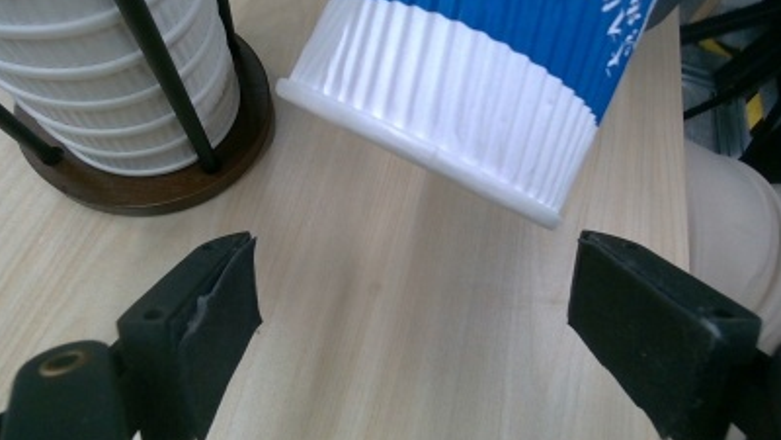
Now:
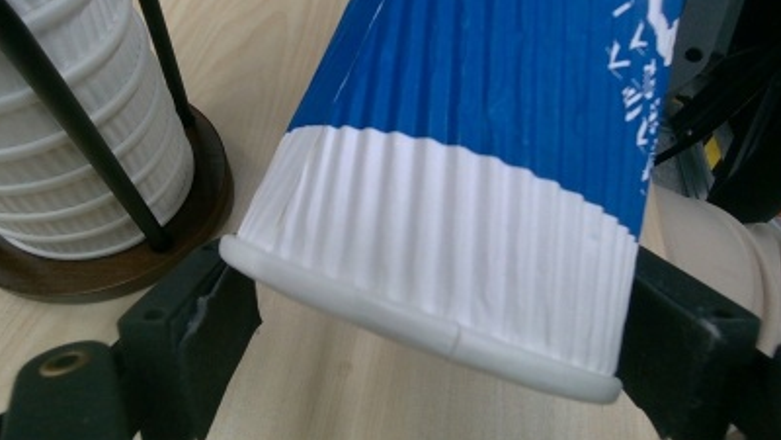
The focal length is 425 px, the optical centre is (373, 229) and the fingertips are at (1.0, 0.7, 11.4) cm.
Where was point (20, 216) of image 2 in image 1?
[92, 131]
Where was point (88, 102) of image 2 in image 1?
[159, 25]
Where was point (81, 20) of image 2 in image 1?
out of view
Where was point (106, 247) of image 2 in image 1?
[163, 166]
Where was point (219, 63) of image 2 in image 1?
out of view
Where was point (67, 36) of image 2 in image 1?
out of view
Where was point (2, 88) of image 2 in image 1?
[90, 7]
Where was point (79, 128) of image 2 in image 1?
[153, 48]
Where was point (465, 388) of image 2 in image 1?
[481, 324]
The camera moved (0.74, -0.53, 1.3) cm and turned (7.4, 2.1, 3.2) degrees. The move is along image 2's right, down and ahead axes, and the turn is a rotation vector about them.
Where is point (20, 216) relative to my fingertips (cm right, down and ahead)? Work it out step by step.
Same point in image 1: (92, 131)
Lens distortion: small
Corrected for the turn = (92, 131) rotated by (-7.4, -2.1, -3.2) degrees = (71, 202)
Shift in x = 71 - 20 = 51 px
Pixels from centre = 71 - 373 = -302 px
Depth = (focal length * move right - pixels from centre * move ahead) / shift = (425 * 0.74 - (-302) * 1.3) / 51 = (314.5 - (-392.6)) / 51 = 707.1 / 51 = 13.9 cm
Right of the camera ≈ -11.7 cm
Down from the camera ≈ -0.4 cm
Offset = (right, down, depth) - fingertips = (-11.7, -0.4, 13.9) - (1.0, 0.7, 11.4) = (-12.7, -1.1, 2.5) cm
Would the fingertips close on that exact spot? no
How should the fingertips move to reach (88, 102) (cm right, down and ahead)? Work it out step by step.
Same point in image 1: (159, 25)
Lens distortion: small
Corrected for the turn = (159, 25) rotated by (-7.4, -2.1, -3.2) degrees = (141, 98)
Shift in x = 141 - 88 = 53 px
Pixels from centre = 141 - 373 = -232 px
Depth = (focal length * move right - pixels from centre * move ahead) / shift = (425 * 0.74 - (-232) * 1.3) / 53 = (314.5 - (-301.6)) / 53 = 616.1 / 53 = 11.6 cm
Right of the camera = (x - centre x) * depth / focal length = (88 - 373) * 11.6 / 425 = -7.8 cm
Down from the camera = (y - centre y) * depth / focal length = (102 - 229) * 11.6 / 425 = -3.5 cm
Offset = (right, down, depth) - fingertips = (-7.8, -3.5, 11.6) - (1.0, 0.7, 11.4) = (-8.8, -4.2, 0.2) cm
Would the fingertips close on that exact spot? no
